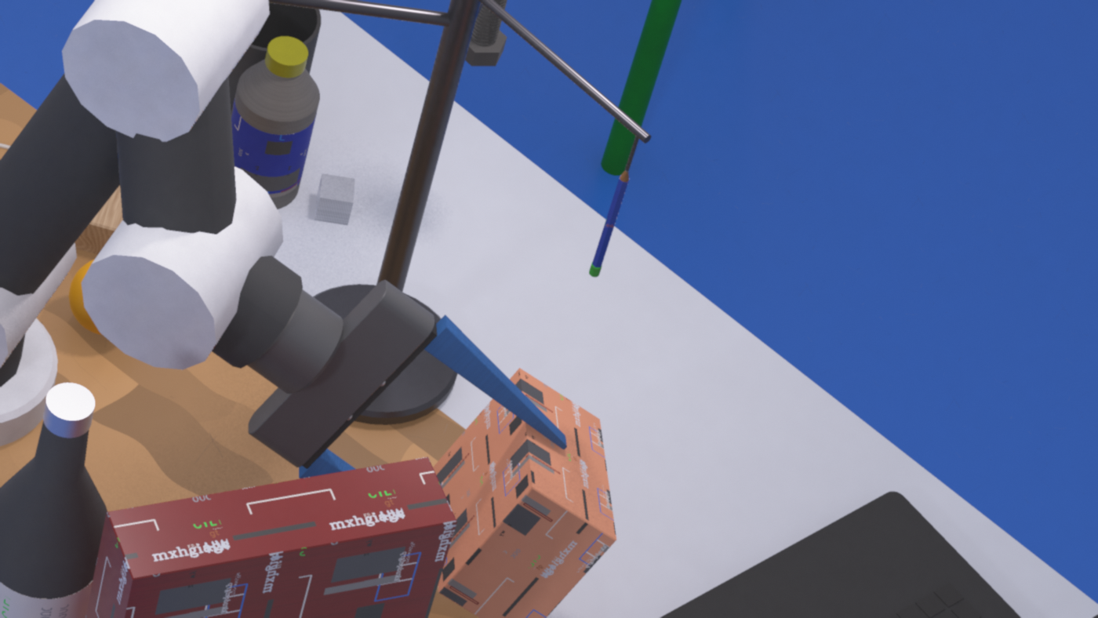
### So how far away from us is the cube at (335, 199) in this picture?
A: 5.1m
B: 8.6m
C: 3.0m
C

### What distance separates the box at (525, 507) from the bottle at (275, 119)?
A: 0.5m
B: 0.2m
A

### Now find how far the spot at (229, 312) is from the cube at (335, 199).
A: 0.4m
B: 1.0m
A

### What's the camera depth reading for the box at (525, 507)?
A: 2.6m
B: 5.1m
A

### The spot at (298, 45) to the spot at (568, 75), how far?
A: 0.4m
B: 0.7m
A

